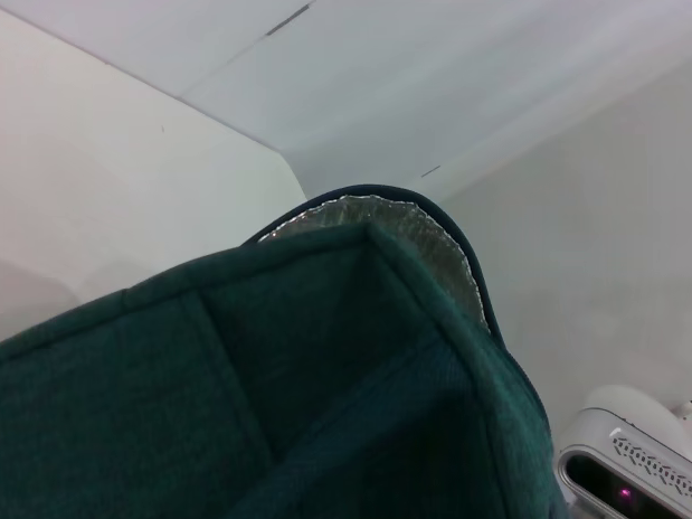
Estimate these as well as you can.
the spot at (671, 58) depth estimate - 1.3 m
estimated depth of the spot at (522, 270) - 1.5 m
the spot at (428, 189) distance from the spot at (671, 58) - 0.5 m
